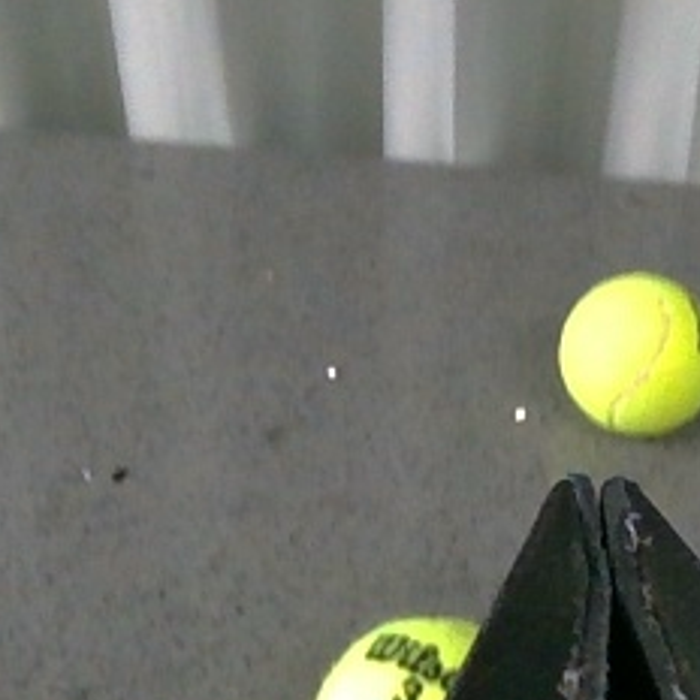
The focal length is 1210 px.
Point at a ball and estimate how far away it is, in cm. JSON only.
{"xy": [638, 339], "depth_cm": 48.7}
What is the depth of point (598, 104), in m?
0.695
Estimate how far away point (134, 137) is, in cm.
72.9
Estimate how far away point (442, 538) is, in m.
0.458
